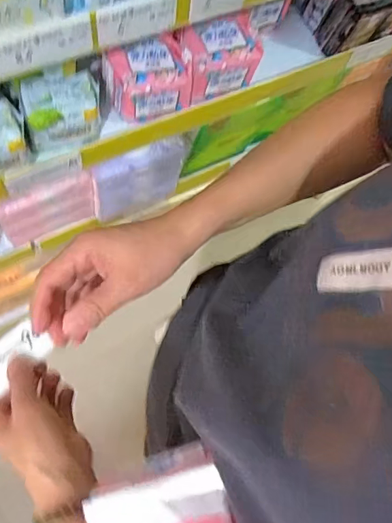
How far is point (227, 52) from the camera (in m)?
0.676
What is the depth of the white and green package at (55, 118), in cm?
64.4
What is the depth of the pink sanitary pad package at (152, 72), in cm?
67.7
